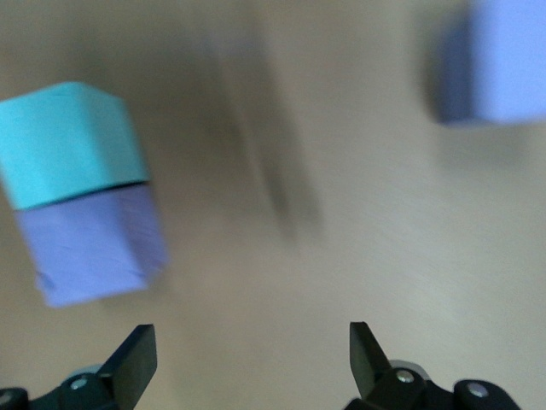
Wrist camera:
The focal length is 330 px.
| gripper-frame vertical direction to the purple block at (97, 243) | up |
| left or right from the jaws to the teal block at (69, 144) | left |
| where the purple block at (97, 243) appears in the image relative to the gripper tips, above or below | above |
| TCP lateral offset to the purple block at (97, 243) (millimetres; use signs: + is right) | -96 |
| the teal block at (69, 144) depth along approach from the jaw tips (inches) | 1.4 |
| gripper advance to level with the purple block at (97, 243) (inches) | 1.6 |
